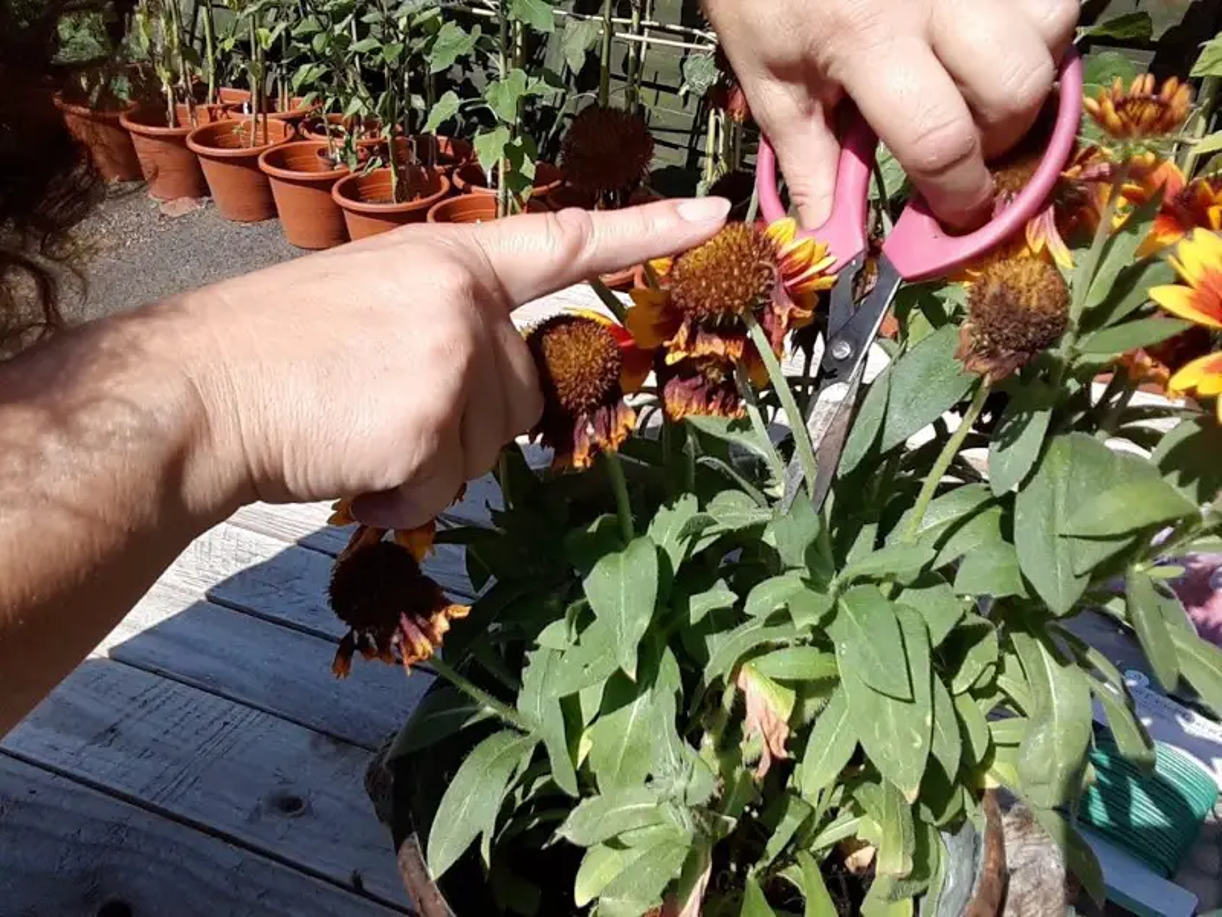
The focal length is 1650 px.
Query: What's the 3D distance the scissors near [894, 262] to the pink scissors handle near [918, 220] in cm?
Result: Somewhere around 1.6 centimeters.
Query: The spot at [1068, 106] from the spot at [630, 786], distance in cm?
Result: Best guess: 26.3 centimeters.
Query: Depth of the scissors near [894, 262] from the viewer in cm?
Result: Close to 53.6 centimeters.
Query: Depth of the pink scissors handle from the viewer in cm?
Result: The camera is 53.7 centimeters from the pink scissors handle.
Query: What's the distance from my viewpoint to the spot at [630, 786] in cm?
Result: The depth is 55.8 centimeters.
